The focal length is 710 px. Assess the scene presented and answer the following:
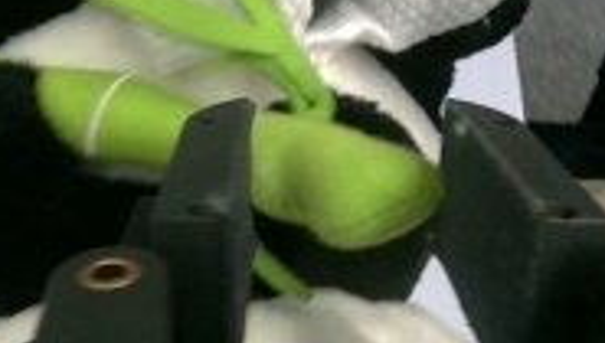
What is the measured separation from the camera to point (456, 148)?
0.10m

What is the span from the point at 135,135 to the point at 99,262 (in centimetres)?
6.9

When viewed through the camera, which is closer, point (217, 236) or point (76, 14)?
point (217, 236)

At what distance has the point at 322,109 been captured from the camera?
142mm

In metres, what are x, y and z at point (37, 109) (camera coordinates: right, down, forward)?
(-0.053, -0.013, 0.141)

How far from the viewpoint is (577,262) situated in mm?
74

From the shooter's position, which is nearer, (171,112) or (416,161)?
(416,161)

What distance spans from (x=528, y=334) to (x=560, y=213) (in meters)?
0.01

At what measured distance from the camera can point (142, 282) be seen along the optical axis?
6.7cm

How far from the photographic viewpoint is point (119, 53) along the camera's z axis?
0.15 m

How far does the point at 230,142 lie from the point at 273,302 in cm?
6.0

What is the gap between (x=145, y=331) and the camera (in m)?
0.06

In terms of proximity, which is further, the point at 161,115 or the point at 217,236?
the point at 161,115

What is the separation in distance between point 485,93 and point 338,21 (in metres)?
0.14

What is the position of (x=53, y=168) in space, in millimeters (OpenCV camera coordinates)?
(-51, -1, 146)

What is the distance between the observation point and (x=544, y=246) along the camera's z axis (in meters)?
0.07

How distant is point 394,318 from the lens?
0.15 m

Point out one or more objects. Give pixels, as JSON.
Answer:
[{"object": "green bamboo stalk", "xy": [312, 168]}]
